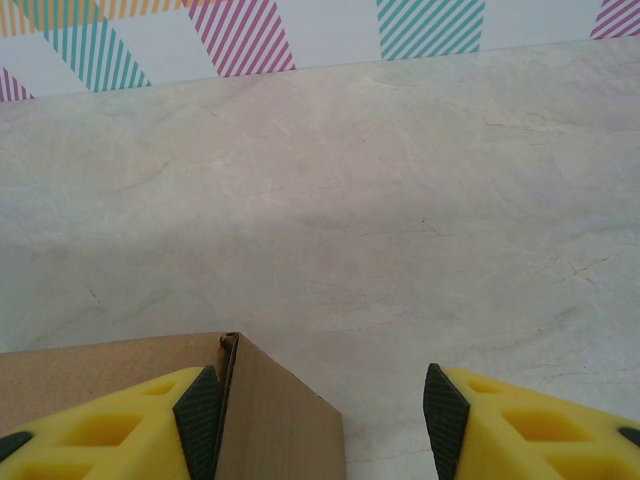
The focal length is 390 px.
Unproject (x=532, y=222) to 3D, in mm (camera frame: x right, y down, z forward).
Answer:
(147, -13, 264)

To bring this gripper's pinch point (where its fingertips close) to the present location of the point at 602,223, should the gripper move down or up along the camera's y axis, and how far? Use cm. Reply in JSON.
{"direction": "up", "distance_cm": 4.7}

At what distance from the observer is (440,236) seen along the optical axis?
10.82 inches

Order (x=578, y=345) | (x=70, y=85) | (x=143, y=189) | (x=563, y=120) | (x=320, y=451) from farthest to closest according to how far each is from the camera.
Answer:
1. (x=70, y=85)
2. (x=143, y=189)
3. (x=563, y=120)
4. (x=578, y=345)
5. (x=320, y=451)

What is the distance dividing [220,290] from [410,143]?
191 millimetres

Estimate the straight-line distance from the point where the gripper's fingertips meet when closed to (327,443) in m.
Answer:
0.12

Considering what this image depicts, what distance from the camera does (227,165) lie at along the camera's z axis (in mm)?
357

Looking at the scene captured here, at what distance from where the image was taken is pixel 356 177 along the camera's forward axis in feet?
1.04

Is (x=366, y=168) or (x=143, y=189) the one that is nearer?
(x=366, y=168)

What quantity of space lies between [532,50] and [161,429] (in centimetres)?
40.3

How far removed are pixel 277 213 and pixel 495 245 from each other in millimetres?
163

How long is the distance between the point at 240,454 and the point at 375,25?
35.9 cm

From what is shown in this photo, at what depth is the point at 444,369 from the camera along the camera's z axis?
0.08 m

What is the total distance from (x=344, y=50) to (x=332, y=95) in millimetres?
47

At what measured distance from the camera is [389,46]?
1.198 feet

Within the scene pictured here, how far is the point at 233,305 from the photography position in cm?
28.5

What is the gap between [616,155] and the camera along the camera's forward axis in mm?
274

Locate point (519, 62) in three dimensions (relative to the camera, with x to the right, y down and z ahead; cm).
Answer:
(17.7, -15.5, 33.7)

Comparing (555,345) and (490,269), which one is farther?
(490,269)

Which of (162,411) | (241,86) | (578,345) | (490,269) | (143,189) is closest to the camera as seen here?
(162,411)

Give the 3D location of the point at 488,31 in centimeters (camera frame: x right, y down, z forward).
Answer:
(15.1, -18.3, 33.9)

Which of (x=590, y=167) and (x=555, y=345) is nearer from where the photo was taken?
(x=555, y=345)

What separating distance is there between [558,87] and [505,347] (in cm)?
22.2

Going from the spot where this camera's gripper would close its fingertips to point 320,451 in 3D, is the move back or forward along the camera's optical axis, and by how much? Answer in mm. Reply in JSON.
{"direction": "forward", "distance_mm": 84}

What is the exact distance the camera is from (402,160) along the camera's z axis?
1.033 ft

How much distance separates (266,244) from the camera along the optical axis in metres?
0.30

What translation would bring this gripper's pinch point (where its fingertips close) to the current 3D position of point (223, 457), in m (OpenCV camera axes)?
(-0.023, 0.016, -0.001)
